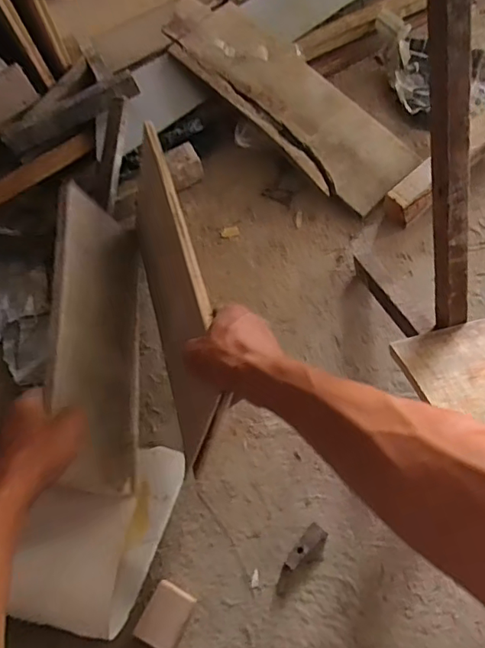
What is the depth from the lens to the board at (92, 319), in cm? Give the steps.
Opposite edges: (92, 199), (90, 493)
Physical size parallel to the image plane ≈ 34.2 cm
Size in pixels = √((92 - 90)² + (493 - 199)²) = 294 px
Focal length ≈ 520 px
Depth = focal length · physical size / size in pixels = 520 · 34.2 / 294 = 60.5 cm
